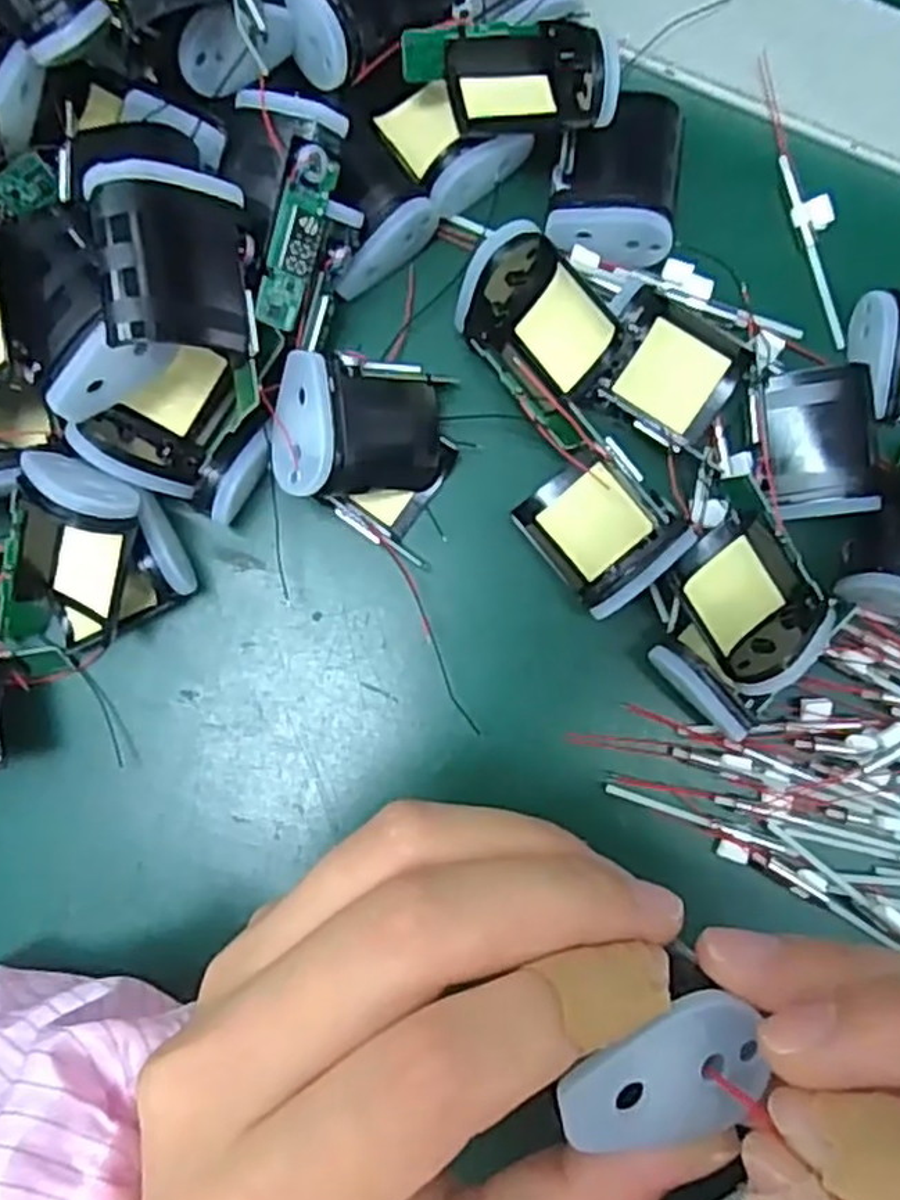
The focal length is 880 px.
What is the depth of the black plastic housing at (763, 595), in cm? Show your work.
Edges: (691, 550), (810, 669)
Actual size ~ 4.8 cm
Size in pixels = sqrt((810 - 691)**2 + (669 - 550)**2) = 168 px
Depth = focal length * actual size / size in pixels = 880 * 4.8 / 168 = 25.1 cm
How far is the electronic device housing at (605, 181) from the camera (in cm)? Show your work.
Edges: (627, 91), (627, 269)
Actual size ~ 5.2 cm
Size in pixels = 269 - 91 = 178 px
Depth = focal length * actual size / size in pixels = 880 * 5.2 / 178 = 25.7 cm
